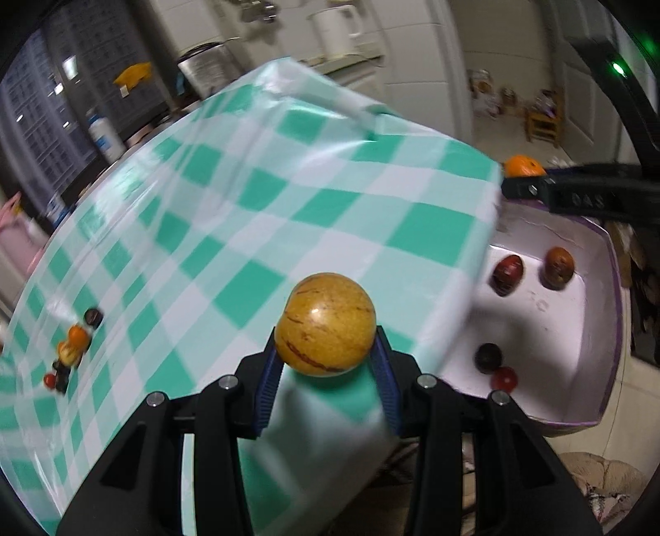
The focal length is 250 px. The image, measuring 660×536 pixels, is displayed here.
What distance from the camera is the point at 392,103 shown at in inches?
42.43

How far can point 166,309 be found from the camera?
23.9cm

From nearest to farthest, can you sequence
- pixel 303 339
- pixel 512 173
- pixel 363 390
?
pixel 303 339 < pixel 363 390 < pixel 512 173

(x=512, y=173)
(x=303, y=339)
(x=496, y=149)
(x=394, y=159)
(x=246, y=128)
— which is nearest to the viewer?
(x=303, y=339)

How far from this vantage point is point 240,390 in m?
0.07

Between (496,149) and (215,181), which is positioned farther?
(496,149)

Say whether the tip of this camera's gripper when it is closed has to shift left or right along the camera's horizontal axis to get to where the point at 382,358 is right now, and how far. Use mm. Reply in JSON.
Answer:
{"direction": "right", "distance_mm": 21}

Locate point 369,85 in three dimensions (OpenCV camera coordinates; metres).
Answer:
(0.183, -0.849, 0.930)

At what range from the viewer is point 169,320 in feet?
0.73

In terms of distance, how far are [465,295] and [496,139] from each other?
2.20 meters

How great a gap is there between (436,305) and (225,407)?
0.416 ft

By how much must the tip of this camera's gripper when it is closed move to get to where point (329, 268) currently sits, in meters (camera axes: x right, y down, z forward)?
(0.000, -0.036, 0.063)

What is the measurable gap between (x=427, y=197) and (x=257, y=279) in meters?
0.17

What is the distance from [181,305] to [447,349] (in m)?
0.24

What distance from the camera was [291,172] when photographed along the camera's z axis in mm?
313

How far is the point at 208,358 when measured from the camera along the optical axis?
0.574ft

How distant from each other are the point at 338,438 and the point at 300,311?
2.91 inches

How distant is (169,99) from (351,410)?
1.17m

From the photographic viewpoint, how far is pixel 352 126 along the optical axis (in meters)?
0.30

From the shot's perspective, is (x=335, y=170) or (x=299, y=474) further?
(x=335, y=170)

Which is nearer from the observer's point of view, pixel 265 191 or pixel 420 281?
pixel 420 281

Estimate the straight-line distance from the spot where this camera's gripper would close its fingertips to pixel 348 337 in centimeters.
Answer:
3.6

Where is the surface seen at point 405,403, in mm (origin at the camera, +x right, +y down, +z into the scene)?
(24, 43, 71)

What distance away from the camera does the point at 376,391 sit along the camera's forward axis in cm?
12.2

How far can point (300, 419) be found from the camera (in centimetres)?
12.5

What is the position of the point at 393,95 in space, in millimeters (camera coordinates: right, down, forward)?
(323, -891, 1035)

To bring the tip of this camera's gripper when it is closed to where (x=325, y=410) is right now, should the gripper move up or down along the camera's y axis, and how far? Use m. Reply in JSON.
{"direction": "down", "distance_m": 0.042}
